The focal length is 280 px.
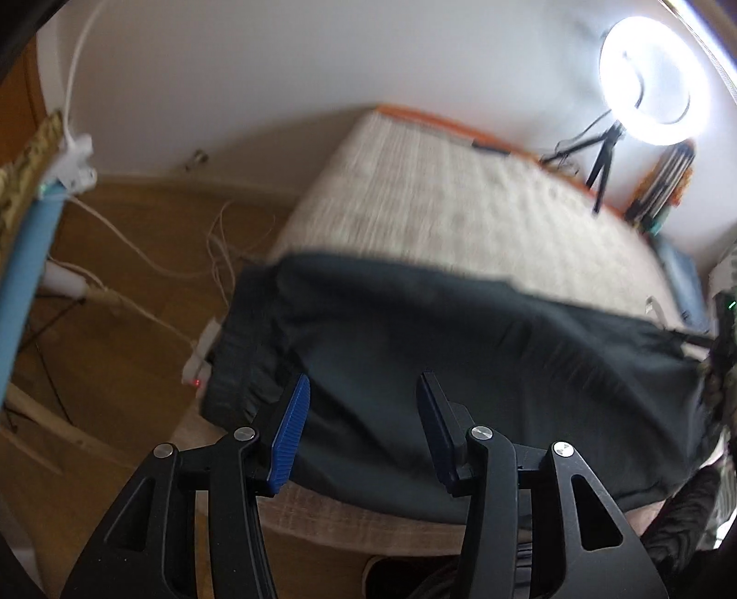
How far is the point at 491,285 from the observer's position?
0.193m

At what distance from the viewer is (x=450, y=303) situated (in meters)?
0.183

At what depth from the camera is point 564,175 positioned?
0.454 meters

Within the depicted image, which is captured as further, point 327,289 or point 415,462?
point 327,289

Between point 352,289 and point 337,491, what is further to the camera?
point 352,289

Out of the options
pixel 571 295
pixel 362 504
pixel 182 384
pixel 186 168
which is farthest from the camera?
pixel 186 168

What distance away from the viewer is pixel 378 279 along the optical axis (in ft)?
0.593

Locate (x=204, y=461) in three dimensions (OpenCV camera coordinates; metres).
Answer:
(-0.048, 0.048, 0.063)

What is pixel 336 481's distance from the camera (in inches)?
5.21

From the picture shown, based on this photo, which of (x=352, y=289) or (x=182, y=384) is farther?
(x=182, y=384)

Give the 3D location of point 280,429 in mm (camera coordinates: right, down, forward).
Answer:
(-27, 39, 77)

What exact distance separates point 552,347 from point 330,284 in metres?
0.186

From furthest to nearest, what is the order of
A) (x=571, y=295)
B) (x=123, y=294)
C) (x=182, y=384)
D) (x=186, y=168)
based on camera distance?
1. (x=186, y=168)
2. (x=123, y=294)
3. (x=182, y=384)
4. (x=571, y=295)

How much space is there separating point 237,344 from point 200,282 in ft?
1.708

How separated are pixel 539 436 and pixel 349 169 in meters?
0.324

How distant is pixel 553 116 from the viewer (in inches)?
15.51

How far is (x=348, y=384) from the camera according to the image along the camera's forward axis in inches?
6.27

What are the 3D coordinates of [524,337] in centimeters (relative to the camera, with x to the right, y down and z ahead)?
(12.1, 2.9, 19.5)

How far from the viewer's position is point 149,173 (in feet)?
2.275

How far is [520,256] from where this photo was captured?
27.2cm

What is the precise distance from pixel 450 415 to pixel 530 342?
152mm

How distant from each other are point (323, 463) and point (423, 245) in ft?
0.644

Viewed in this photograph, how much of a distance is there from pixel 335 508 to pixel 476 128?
2.086 feet
